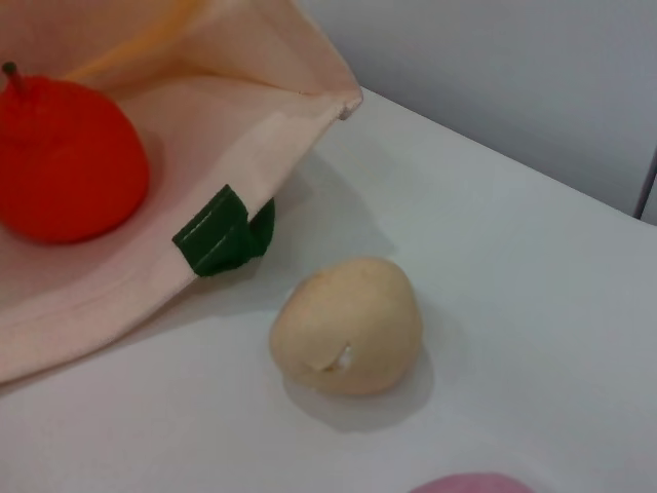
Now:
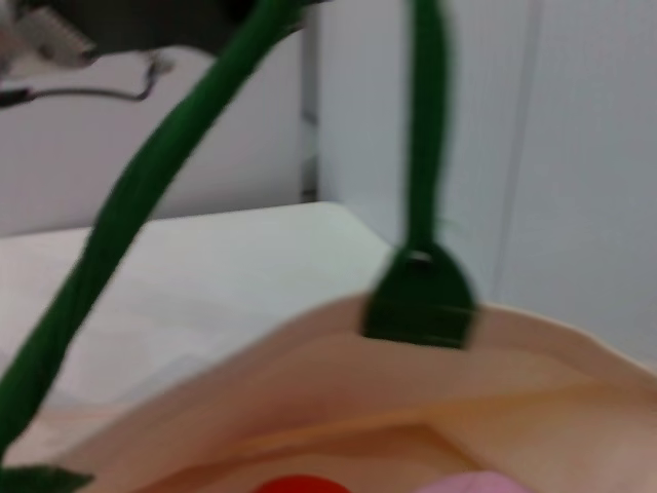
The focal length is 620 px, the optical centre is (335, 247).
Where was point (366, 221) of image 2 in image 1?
out of view
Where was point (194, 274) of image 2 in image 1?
out of view
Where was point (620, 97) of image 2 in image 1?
out of view
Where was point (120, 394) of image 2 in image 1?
out of view
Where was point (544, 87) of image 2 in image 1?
out of view
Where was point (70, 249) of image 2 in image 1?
out of view
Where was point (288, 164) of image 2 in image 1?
out of view
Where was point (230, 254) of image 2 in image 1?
out of view
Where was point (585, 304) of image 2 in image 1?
out of view
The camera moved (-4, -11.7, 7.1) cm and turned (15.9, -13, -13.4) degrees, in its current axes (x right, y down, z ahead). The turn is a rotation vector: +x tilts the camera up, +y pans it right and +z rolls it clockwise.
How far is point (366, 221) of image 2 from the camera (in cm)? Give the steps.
In image 1: out of view, so can't triangulate
Depth ≈ 74.4 cm
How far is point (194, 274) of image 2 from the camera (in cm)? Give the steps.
In image 1: out of view, so can't triangulate
Depth ≈ 62.4 cm
